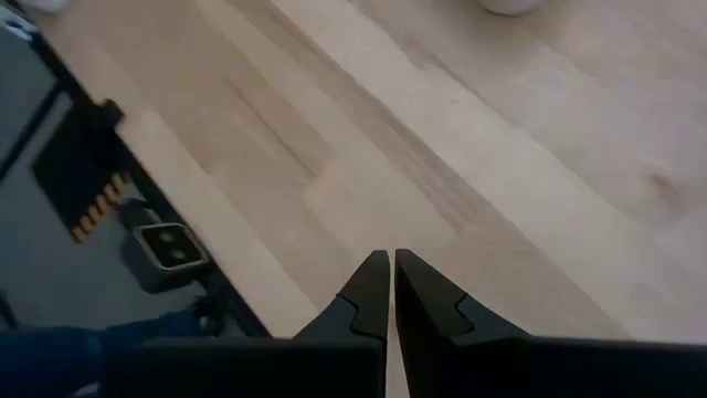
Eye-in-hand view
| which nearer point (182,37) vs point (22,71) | Point (182,37). |
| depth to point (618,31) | 20.9 cm. |
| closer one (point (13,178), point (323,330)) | Point (323,330). |
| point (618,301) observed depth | 20.6 cm. |
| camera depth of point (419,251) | 24.4 cm. |
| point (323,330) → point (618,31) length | 25.1 cm. |
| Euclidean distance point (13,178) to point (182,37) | 199.3 cm. |
